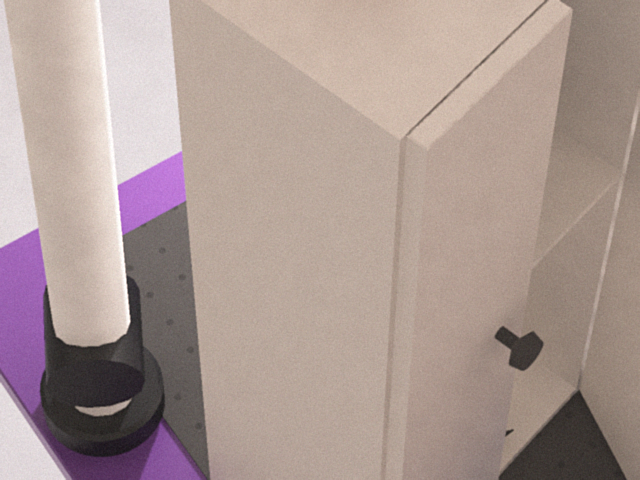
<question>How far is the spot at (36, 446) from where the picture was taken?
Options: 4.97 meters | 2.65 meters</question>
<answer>2.65 meters</answer>
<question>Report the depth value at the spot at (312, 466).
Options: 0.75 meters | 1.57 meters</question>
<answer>1.57 meters</answer>
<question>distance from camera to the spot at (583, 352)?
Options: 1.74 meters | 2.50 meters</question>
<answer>1.74 meters</answer>
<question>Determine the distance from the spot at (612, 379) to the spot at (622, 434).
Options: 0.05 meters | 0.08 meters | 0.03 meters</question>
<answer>0.05 meters</answer>
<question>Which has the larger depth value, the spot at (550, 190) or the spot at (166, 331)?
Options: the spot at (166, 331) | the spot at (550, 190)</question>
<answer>the spot at (166, 331)</answer>
